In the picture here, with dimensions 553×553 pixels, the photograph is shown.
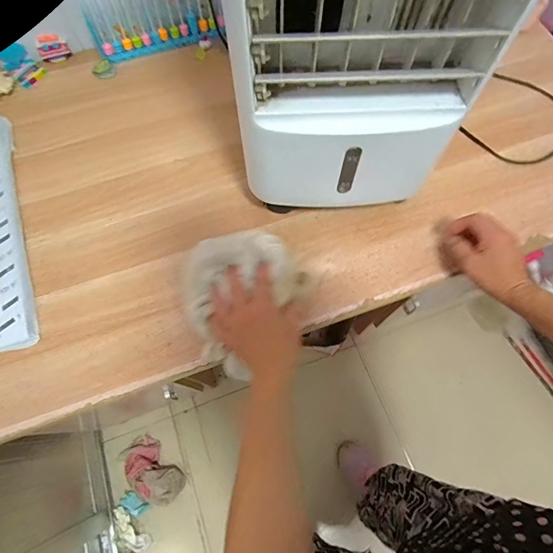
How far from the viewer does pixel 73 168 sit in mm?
555

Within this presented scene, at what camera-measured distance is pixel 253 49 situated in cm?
28.6

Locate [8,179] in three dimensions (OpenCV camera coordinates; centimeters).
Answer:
(-39.7, -14.4, 53.3)

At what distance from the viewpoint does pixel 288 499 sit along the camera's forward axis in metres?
0.311

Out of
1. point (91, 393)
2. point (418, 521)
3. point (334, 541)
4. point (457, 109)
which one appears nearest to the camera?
point (457, 109)

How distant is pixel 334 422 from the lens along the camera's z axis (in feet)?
3.569

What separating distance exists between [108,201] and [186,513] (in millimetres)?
886

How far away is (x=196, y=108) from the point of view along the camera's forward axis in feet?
1.943

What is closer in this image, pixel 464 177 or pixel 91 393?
pixel 91 393

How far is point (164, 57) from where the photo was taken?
0.627 metres

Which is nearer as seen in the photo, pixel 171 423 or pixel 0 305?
pixel 0 305

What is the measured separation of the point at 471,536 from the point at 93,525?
3.242ft

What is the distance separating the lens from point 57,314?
1.547 feet

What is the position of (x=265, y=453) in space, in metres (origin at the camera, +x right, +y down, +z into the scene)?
(-0.011, 0.163, 0.332)

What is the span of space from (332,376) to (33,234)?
868mm

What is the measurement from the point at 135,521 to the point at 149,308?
84.0 cm

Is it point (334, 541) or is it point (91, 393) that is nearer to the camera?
point (91, 393)

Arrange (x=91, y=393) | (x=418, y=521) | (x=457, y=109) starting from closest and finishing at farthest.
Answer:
(x=457, y=109) < (x=91, y=393) < (x=418, y=521)

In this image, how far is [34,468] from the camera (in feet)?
2.678

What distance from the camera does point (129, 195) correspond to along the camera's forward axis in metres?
0.533

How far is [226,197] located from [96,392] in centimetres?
31.0

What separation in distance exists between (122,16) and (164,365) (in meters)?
0.563

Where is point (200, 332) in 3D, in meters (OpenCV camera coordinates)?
(-0.096, 0.070, 0.454)
